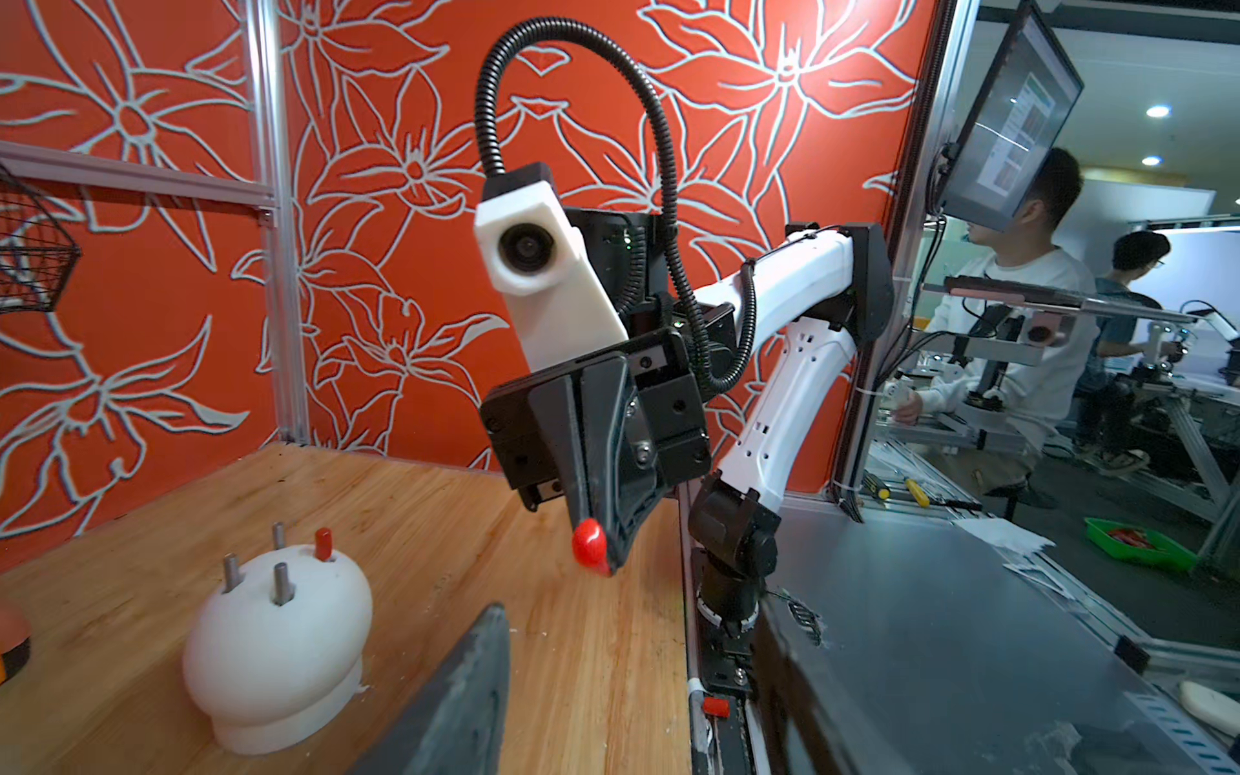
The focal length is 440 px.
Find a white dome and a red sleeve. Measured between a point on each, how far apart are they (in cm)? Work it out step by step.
White dome: at (268, 657), depth ~ 30.6 cm
Red sleeve: at (323, 543), depth ~ 35.2 cm
Gap in the image plane ~ 5.9 cm
Depth gap = 35.2 - 30.6 = 4.6 cm
Straight-line distance = sqrt(gap in the image plane**2 + depth gap**2) = sqrt(5.9**2 + 4.6**2) = 7.5 cm
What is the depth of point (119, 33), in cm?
53.6
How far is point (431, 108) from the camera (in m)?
0.704
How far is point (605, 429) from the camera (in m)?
0.159
